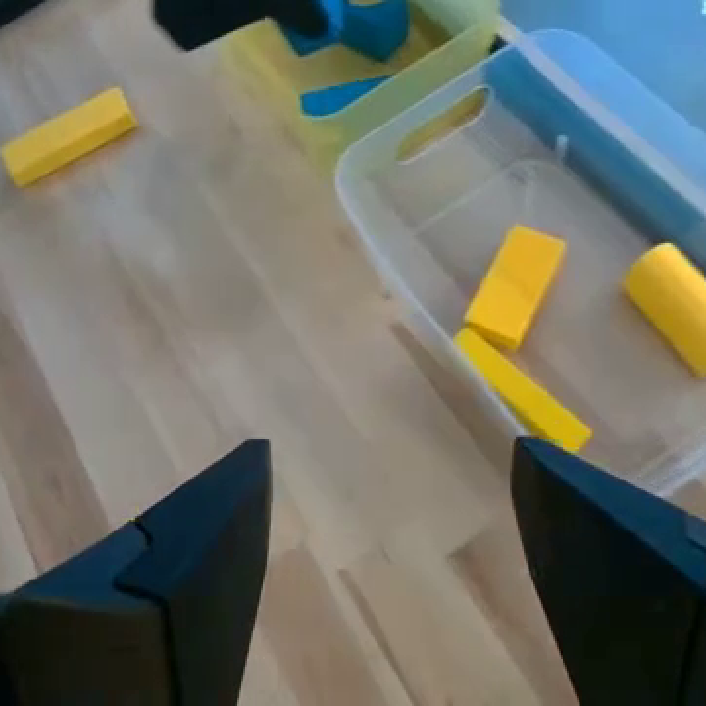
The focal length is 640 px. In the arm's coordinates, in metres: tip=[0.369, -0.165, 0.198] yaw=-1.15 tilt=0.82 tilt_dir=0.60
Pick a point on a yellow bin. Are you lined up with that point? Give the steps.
Yellow bin: at (255, 61)
Spot straight below the gripper: (448, 583)
Offset right in the picture ≈ -0.109 m
Offset up in the picture ≈ 0.349 m
Picture right, in the arm's axes = (cos(yaw), sin(yaw)) = (cos(-1.15), sin(-1.15)) = (0.408, -0.913)
Picture up, in the arm's axes = (-sin(yaw), cos(yaw)) = (0.913, 0.408)
Move = offset right × picture right + offset up × picture up = -0.109 × (0.408, -0.913) + 0.349 × (0.913, 0.408) = (0.274, 0.242) m
Goal = tip + move = (0.369, -0.165) + (0.274, 0.242) = (0.643, 0.077) m
Distance to move = √(0.274² + 0.242²) = 0.366 m
Lined up (within 0.02 m)? 0.366 ≥ 0.02, so no
